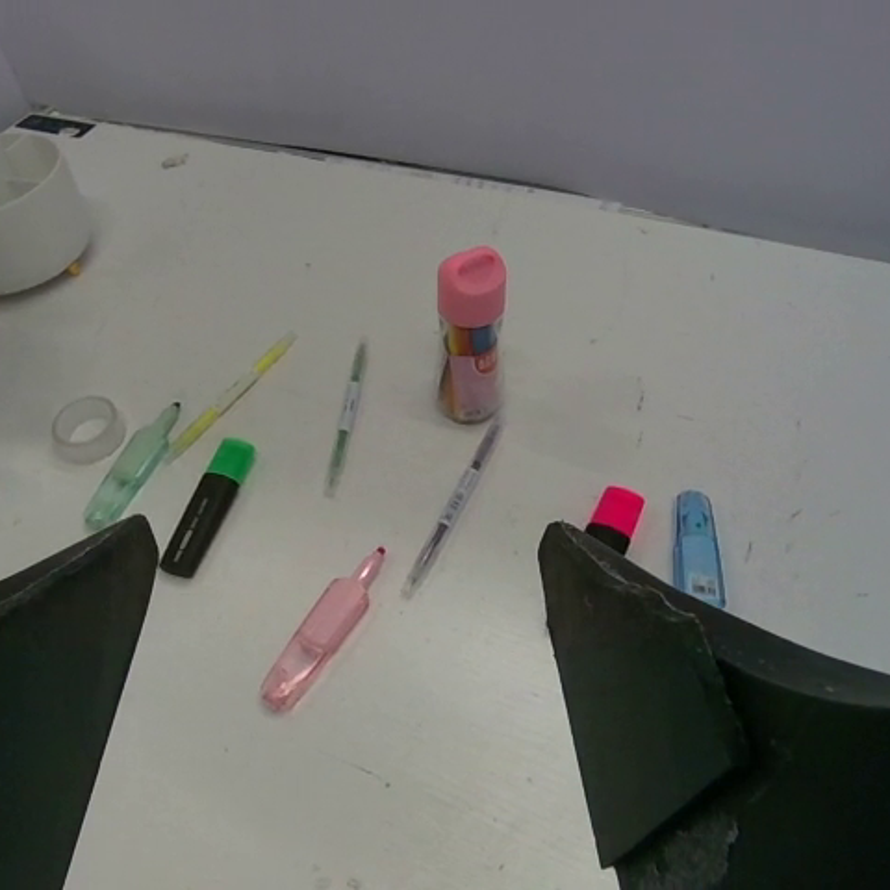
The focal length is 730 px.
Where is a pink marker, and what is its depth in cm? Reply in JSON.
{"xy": [321, 631], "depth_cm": 42.1}
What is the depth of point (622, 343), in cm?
56.4
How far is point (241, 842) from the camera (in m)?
0.36
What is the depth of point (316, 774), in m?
0.38
